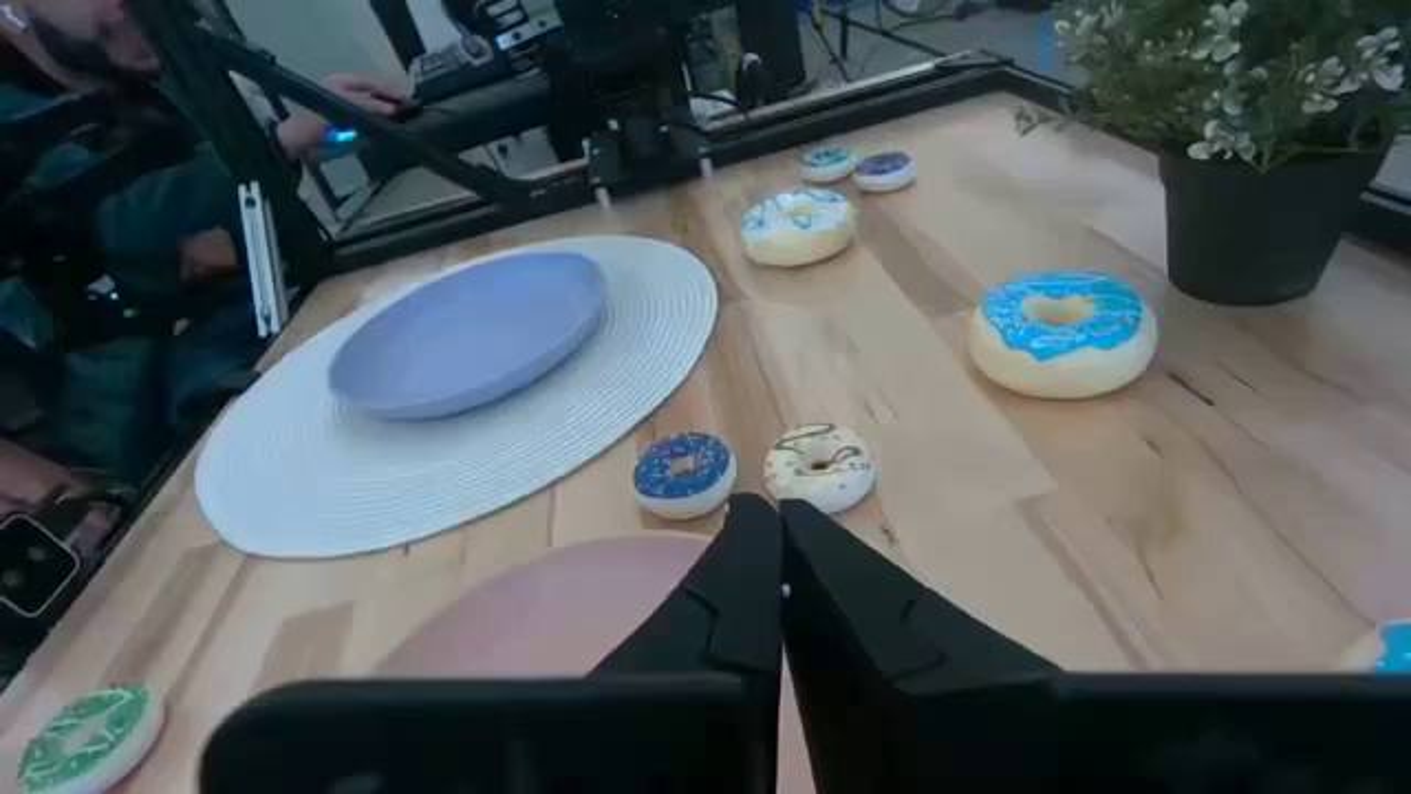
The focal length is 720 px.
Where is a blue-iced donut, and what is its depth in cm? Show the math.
Pixel: (684, 477)
Edges: (636, 476), (735, 476)
Apparent size = 735 - 636 = 99 px
True size ≈ 4.6 cm
Depth = focal length × true size / apparent size = 720 × 4.6 / 99 = 33.5 cm
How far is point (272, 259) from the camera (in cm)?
65.8
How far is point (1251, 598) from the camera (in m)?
0.232
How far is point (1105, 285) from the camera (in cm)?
34.2
